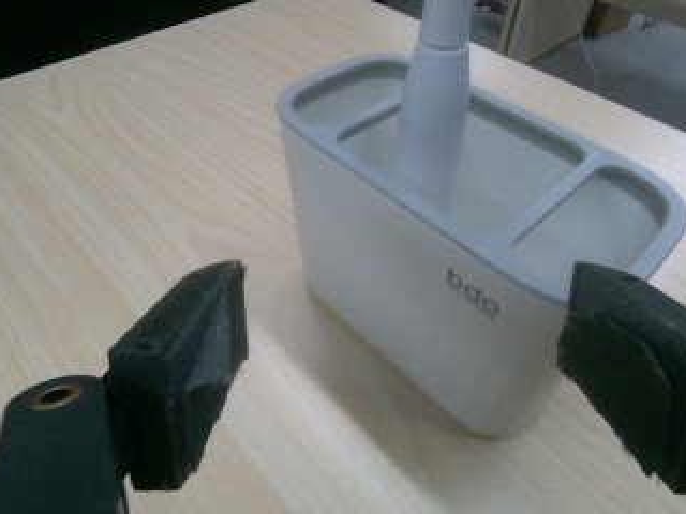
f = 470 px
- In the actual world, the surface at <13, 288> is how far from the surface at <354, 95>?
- Estimated: 21.9 cm.
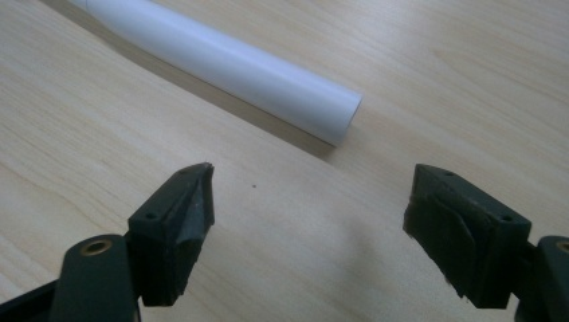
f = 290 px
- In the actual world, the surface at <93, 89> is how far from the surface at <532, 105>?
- Estimated: 25.6 cm.
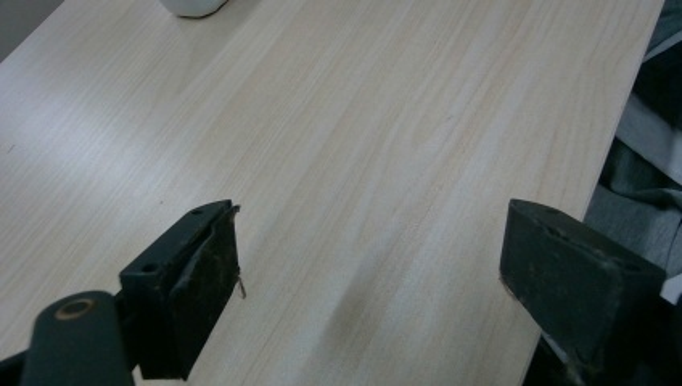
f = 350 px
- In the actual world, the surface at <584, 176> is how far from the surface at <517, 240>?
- Estimated: 5.8 cm.
